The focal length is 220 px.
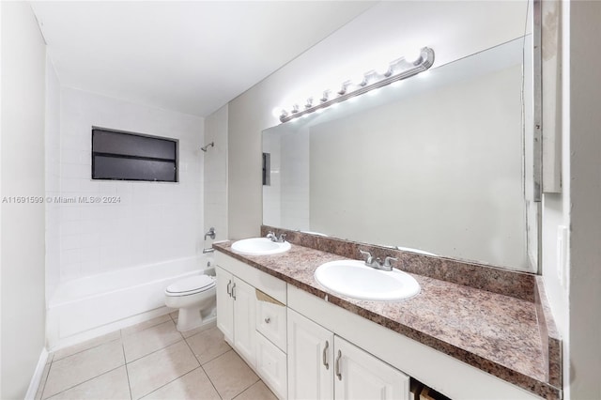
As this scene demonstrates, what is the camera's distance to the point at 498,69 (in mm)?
960

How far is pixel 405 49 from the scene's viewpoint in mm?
1208

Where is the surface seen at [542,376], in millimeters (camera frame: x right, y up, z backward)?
(545, -399, -502)

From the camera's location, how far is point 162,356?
5.70ft

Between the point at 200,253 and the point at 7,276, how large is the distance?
2178 millimetres

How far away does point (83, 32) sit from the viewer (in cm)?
151

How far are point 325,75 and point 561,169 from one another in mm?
1470

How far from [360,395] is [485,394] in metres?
0.45

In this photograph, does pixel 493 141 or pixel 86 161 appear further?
pixel 86 161

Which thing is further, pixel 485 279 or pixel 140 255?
pixel 140 255

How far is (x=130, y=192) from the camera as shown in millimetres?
2658

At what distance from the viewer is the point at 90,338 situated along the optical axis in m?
1.96

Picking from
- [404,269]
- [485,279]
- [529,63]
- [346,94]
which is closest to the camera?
[529,63]

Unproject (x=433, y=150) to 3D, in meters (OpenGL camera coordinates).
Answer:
(0.70, 0.26, -1.17)

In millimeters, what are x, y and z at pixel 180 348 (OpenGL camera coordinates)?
(-980, -1218, -1822)

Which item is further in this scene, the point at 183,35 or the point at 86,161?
the point at 86,161

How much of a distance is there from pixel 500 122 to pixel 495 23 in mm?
414

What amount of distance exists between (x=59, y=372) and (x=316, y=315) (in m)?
1.99

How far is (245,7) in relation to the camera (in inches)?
52.1

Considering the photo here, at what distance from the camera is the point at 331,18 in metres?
1.43

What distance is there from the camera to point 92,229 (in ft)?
7.92

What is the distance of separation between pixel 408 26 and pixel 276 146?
4.16 ft

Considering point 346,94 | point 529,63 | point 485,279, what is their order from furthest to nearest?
point 346,94 → point 485,279 → point 529,63
